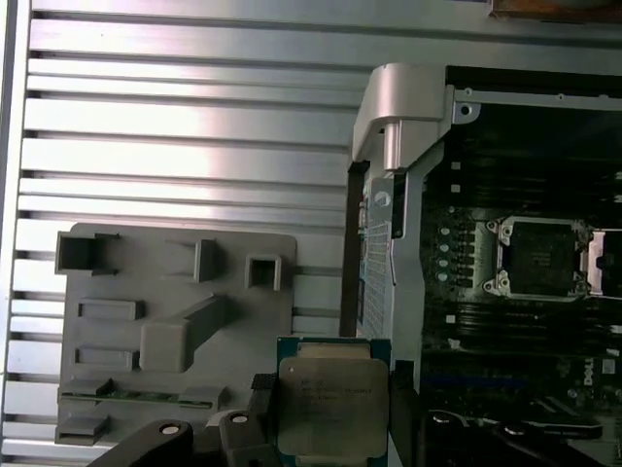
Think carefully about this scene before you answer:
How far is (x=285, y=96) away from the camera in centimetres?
37.8

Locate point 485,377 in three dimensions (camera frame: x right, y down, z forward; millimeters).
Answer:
(160, 126, 348)

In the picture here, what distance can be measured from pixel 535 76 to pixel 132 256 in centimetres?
35.0

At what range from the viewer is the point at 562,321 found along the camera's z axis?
1.141ft

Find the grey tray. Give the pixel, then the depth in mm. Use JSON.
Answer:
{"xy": [117, 349], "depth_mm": 361}

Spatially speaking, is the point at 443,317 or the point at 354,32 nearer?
the point at 443,317

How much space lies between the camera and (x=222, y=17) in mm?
380

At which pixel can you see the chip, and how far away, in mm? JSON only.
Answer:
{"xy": [327, 404], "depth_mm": 149}

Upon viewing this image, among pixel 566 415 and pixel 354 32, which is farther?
pixel 354 32

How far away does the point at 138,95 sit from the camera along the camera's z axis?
1.246ft

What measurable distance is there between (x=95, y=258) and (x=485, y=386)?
1.249ft

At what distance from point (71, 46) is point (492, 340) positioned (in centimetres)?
49.5

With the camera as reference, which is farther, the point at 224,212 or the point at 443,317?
the point at 224,212

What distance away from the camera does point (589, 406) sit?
350 mm

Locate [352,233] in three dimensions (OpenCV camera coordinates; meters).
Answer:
(0.040, -0.003, 0.355)

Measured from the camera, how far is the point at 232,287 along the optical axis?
36.8 centimetres

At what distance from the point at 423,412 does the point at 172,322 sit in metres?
0.163

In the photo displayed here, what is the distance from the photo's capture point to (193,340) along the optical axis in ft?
0.792

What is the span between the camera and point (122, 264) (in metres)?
0.369
